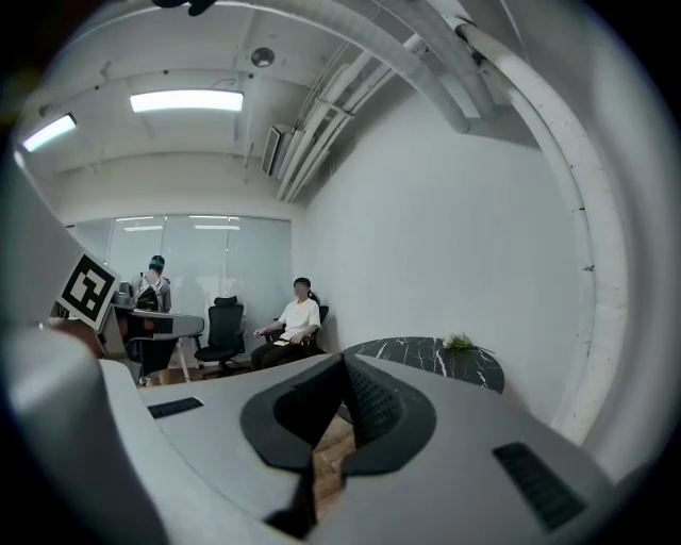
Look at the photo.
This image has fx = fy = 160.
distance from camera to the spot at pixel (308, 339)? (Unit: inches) Estimated at 65.7 in.
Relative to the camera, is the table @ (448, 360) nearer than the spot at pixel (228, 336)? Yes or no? Yes
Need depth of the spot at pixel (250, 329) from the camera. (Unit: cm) Depth: 237.4 cm.
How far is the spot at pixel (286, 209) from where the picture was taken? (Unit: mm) Roughly 2846 mm.
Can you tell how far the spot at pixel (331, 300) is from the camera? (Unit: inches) Around 85.9 in.
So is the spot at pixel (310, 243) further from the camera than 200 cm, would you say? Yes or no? Yes
